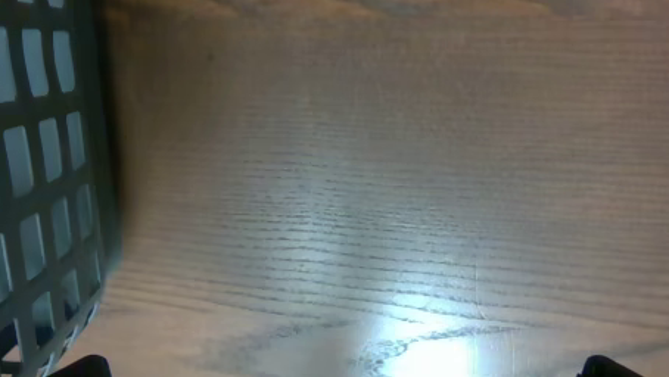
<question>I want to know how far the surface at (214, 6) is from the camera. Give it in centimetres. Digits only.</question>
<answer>25.9</answer>
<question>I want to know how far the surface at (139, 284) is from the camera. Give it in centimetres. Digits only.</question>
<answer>30.8</answer>
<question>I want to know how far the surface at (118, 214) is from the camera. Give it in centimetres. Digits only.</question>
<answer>29.5</answer>
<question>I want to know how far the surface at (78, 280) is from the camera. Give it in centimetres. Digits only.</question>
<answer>23.4</answer>
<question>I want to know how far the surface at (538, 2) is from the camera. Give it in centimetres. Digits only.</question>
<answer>24.2</answer>
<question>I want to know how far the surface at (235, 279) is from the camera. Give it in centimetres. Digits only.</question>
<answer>30.0</answer>
